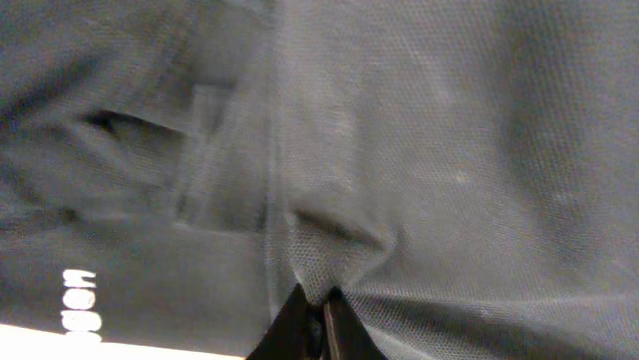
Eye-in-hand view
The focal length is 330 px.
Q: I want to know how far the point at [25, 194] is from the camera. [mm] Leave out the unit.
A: 98
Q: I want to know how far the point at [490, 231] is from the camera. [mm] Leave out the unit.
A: 104
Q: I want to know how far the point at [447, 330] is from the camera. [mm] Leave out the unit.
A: 115
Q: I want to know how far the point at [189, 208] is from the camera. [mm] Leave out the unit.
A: 103
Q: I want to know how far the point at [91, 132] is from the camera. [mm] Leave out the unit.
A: 86
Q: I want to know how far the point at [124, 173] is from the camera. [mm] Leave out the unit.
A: 93
